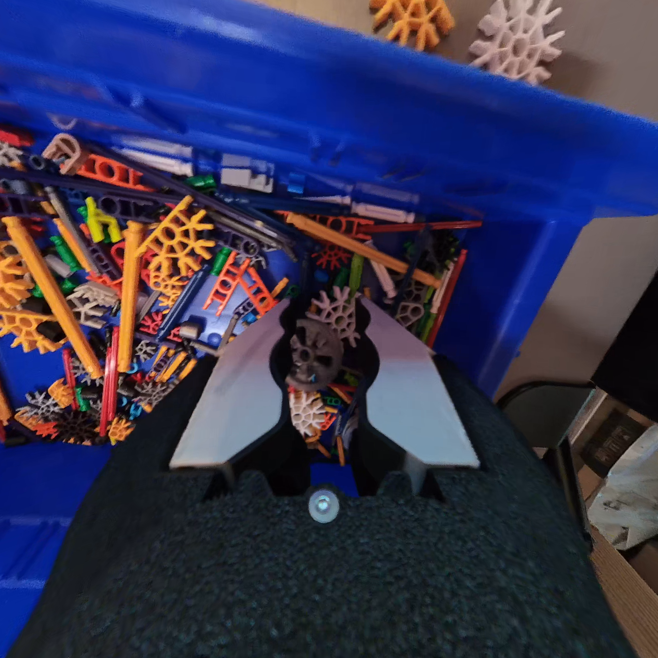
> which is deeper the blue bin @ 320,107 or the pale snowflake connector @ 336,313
I think the pale snowflake connector.
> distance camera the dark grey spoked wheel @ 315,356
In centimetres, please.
Somewhere near 15.4 cm.
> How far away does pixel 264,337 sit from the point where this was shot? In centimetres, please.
Estimated at 10.2 cm.
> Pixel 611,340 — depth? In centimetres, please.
It's 19.2 cm away.
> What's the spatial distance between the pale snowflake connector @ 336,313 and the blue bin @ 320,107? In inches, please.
Close to 4.0 in.
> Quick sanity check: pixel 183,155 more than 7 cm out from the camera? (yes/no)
Yes.
